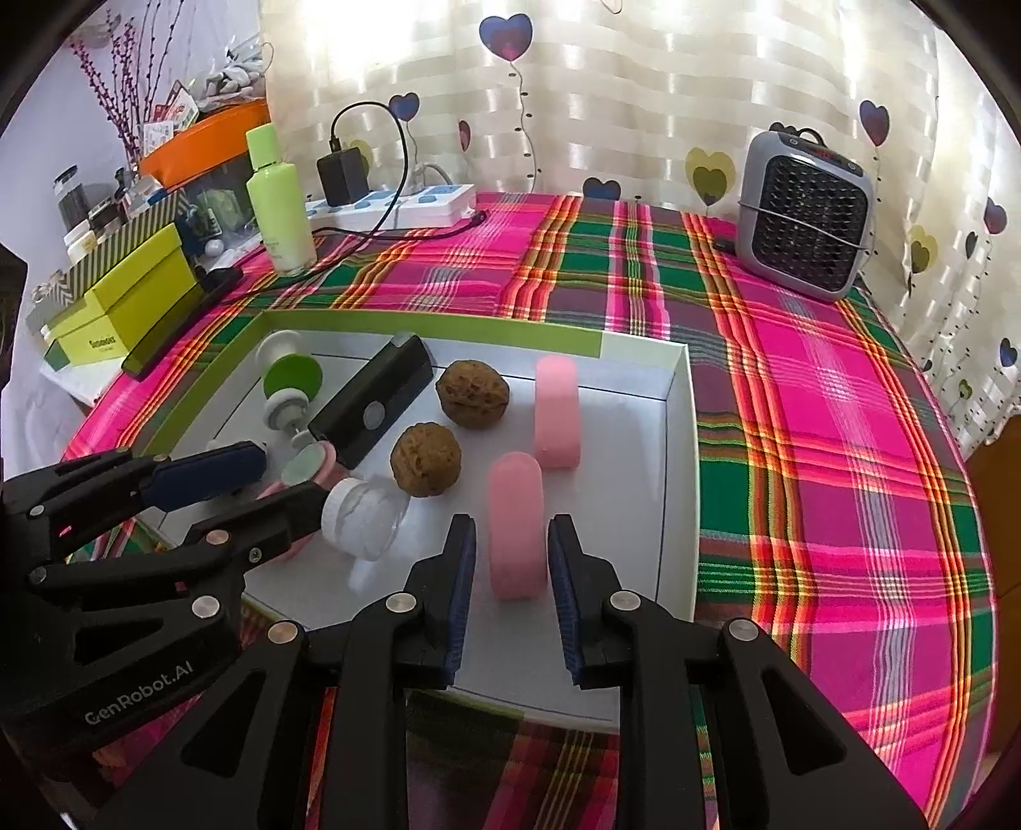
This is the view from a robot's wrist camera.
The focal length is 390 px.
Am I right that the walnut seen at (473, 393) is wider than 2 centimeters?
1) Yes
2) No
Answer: 1
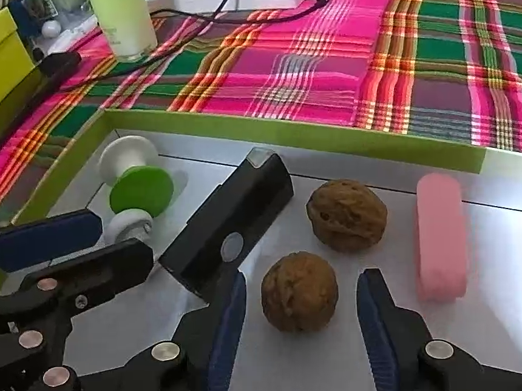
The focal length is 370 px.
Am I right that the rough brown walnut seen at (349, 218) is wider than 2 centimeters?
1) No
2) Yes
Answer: 2
